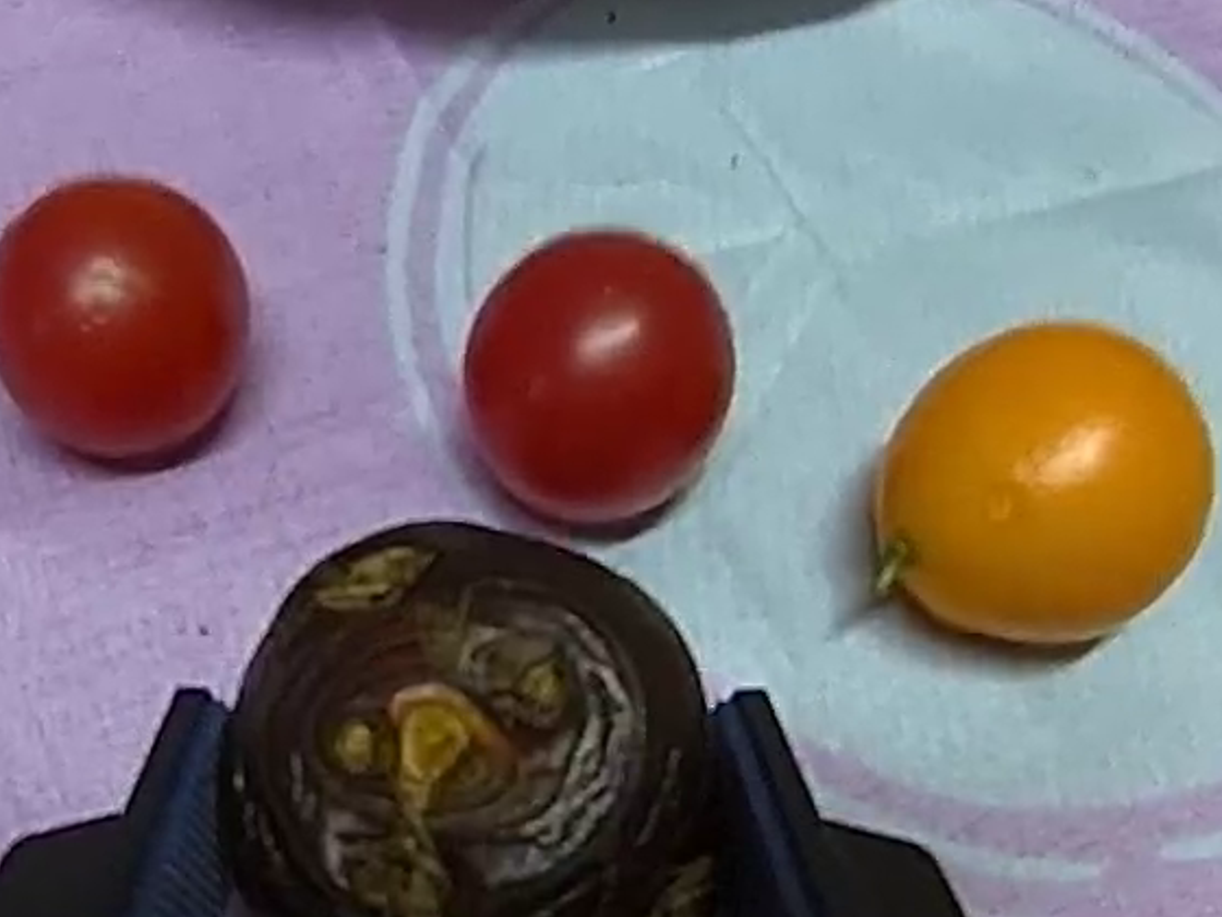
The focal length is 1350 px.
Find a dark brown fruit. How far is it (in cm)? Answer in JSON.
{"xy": [470, 721], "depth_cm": 10.8}
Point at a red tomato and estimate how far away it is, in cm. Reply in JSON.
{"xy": [603, 337], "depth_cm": 13.4}
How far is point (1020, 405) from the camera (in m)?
0.127
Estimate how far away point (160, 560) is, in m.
0.141
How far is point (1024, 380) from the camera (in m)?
0.129
